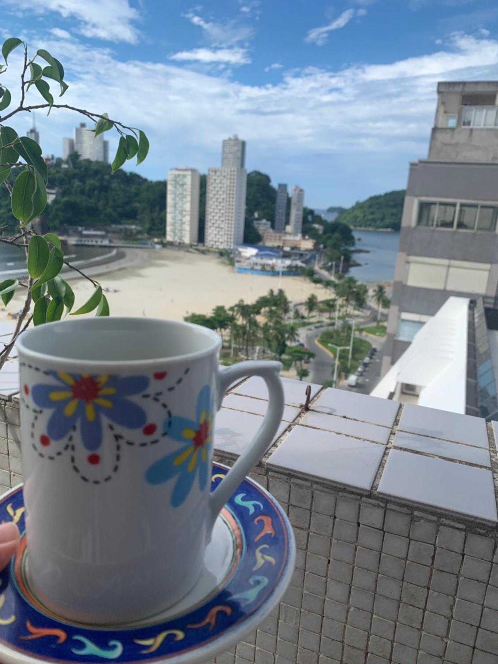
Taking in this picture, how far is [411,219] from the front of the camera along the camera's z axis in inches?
335

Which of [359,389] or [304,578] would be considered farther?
[359,389]

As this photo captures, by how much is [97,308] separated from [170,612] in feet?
1.10

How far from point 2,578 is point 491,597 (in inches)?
21.6

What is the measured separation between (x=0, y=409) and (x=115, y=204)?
11.2 ft

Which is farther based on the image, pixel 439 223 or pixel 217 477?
pixel 439 223

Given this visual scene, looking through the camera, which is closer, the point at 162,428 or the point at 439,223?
the point at 162,428

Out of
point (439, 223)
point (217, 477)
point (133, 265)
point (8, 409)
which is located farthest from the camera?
point (133, 265)

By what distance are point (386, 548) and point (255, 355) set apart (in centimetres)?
1847

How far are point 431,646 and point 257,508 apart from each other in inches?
15.4

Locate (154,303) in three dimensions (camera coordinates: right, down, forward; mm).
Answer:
(-4029, -1219, 20514)

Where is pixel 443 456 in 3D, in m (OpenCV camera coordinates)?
(0.28, 0.18, 0.69)

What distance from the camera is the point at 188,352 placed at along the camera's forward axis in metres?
0.38

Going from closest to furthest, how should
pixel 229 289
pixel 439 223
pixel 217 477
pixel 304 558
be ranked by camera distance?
pixel 217 477 < pixel 304 558 < pixel 439 223 < pixel 229 289

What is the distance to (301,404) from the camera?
2.74 feet

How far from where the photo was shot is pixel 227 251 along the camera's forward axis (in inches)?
1334

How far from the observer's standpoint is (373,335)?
23.6 m

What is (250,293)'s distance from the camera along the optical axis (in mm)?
26268

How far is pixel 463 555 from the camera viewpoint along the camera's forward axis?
58 centimetres

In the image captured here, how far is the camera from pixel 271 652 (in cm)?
76

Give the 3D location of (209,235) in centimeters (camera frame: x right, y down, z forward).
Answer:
(-293, -709, 3554)

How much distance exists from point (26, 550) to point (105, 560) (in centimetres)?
10

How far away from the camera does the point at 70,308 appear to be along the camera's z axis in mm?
536
